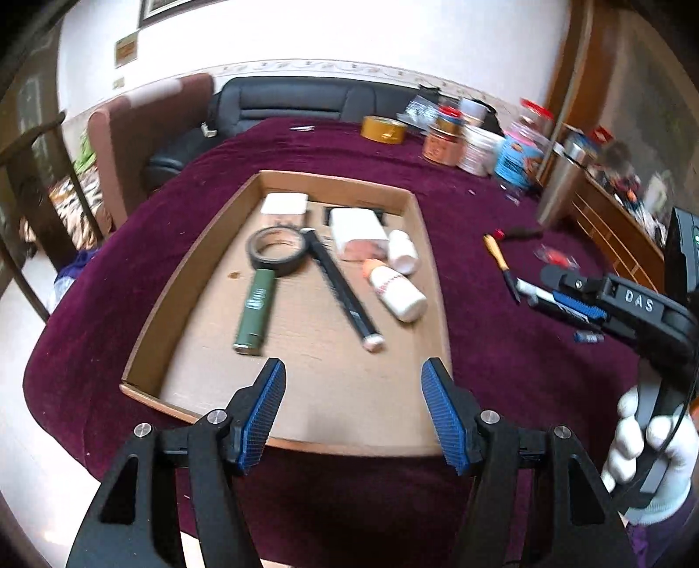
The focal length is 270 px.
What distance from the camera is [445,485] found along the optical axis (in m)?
0.133

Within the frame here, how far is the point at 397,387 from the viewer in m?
0.182

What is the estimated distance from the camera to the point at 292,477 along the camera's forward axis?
5.06 inches

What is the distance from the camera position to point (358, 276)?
25.4 centimetres

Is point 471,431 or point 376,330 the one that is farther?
point 376,330

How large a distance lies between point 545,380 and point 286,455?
236mm

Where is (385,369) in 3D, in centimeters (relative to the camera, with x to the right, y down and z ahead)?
(2.6, 6.3, 19.1)

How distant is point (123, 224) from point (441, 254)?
0.418 metres

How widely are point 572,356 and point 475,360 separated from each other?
5.81 inches

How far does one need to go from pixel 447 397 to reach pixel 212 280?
0.221 metres

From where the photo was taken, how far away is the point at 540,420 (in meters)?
0.167

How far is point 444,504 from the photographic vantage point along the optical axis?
123 mm

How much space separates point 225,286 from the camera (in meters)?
0.225

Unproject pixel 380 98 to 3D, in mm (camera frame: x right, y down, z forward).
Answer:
(175, -1060, 1260)

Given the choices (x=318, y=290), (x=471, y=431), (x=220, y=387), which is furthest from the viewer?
(x=318, y=290)

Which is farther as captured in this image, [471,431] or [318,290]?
[318,290]

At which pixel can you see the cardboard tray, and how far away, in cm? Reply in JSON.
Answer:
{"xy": [431, 271], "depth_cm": 22.5}

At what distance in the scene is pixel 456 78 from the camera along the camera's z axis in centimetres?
126.4
